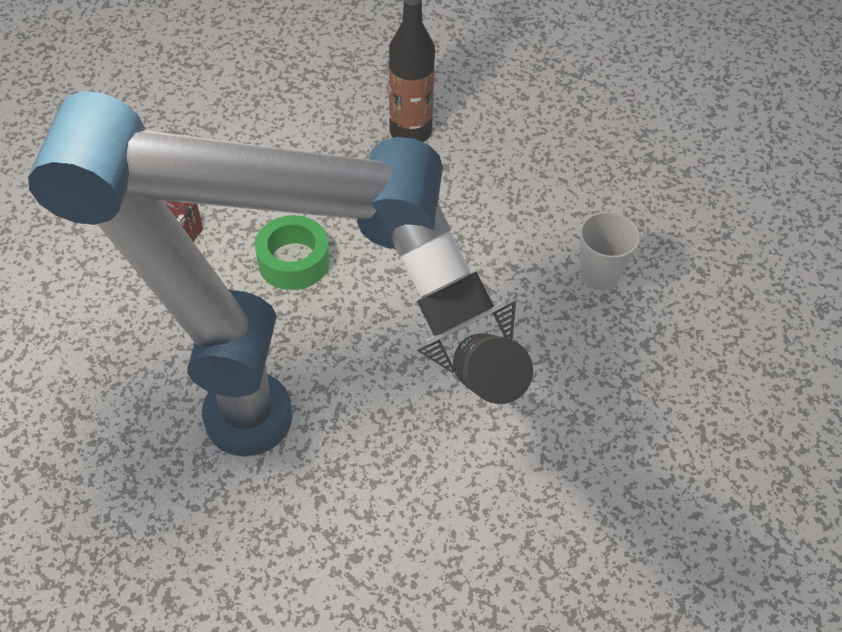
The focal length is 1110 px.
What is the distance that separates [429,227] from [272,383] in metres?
0.388

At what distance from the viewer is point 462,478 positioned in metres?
1.568

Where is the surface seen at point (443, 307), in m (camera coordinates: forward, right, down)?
(1.401, 0.028, -0.011)

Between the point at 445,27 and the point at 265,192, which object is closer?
the point at 265,192

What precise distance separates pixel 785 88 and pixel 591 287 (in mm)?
617

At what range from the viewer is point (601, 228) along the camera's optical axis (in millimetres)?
1752

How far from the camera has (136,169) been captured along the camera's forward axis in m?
1.190

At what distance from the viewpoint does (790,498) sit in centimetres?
156.0

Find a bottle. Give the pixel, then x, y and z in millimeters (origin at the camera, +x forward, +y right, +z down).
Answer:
(493, 368), at (1268, 83, 60)

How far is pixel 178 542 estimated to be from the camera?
4.937ft

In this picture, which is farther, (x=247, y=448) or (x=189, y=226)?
(x=189, y=226)

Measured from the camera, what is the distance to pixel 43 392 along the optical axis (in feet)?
5.376

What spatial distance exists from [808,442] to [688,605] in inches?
12.73

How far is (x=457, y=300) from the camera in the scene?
140.2 cm

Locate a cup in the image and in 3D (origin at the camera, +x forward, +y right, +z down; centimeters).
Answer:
(606, 241), at (177.2, 29.6, -11.8)

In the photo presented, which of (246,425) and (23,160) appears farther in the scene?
(23,160)

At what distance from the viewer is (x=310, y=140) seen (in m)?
1.950

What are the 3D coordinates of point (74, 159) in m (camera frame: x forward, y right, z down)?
(1.132, -0.353, -0.160)

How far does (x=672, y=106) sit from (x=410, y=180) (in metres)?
0.832
